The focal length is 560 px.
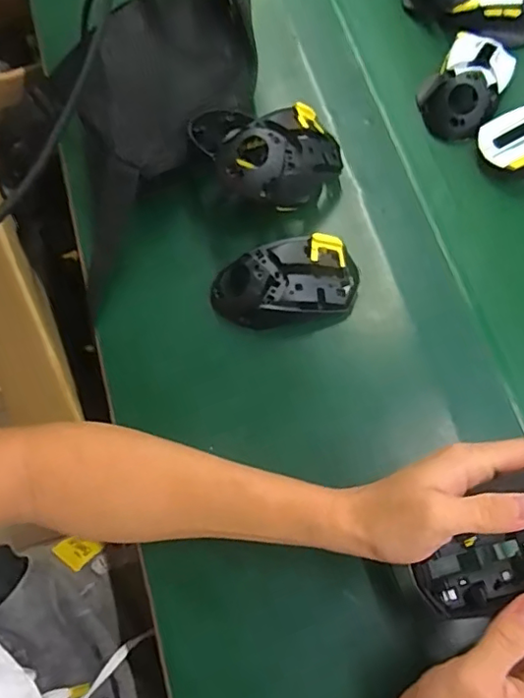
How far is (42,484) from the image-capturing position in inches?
13.99

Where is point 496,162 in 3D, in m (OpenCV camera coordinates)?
(0.210, -0.165, 0.508)

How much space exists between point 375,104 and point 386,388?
0.275m

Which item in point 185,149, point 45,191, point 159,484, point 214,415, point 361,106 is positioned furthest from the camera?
point 45,191

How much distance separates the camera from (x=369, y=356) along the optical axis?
1.490 feet

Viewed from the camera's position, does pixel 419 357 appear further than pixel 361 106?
No

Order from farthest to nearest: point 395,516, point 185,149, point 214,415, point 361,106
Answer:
1. point 361,106
2. point 185,149
3. point 214,415
4. point 395,516

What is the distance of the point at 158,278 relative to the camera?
1.629ft

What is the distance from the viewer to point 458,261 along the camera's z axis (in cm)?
48.3

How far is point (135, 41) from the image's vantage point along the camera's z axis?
0.500 meters

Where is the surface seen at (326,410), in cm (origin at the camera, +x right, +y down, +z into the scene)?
(5.2, 5.0, 44.1)

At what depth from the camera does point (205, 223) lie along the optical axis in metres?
0.508

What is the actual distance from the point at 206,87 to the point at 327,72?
0.436ft

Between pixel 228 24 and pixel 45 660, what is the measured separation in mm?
605

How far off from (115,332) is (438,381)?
10.67 inches

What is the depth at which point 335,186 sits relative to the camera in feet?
1.713

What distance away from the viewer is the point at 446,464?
31.3 centimetres

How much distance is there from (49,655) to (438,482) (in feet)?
1.216

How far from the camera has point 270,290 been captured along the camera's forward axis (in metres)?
0.443

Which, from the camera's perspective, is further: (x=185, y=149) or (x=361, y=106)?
(x=361, y=106)

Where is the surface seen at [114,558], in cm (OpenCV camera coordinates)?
(-14.4, 20.6, 53.6)

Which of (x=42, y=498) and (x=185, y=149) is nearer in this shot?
(x=42, y=498)

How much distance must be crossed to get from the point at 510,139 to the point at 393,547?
0.387 m
